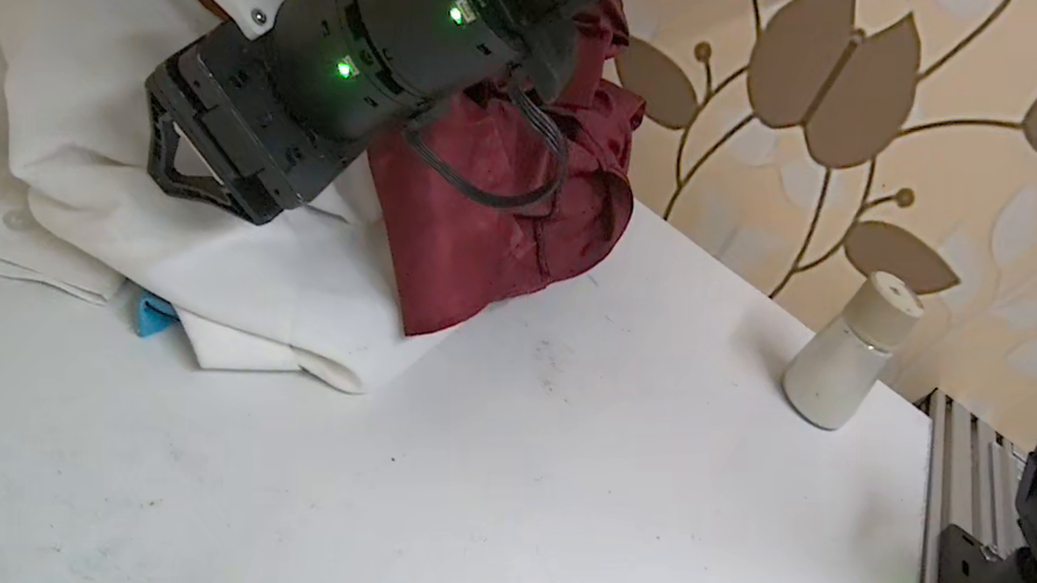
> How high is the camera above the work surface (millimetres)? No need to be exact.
309 millimetres.
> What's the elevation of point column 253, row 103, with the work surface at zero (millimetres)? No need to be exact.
139 millimetres.
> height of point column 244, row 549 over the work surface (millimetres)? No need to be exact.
0 millimetres.
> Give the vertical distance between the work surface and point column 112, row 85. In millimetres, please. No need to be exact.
84 millimetres.
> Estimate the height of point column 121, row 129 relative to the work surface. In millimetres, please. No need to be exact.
73 millimetres.
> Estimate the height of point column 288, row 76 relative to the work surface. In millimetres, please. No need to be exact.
151 millimetres.
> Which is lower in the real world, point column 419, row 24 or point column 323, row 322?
Point column 323, row 322.
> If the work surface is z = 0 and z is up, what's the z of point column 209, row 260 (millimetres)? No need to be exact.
42 millimetres.
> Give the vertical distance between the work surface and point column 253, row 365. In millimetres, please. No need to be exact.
0 millimetres.
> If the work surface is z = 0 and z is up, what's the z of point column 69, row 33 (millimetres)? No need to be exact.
92 millimetres.
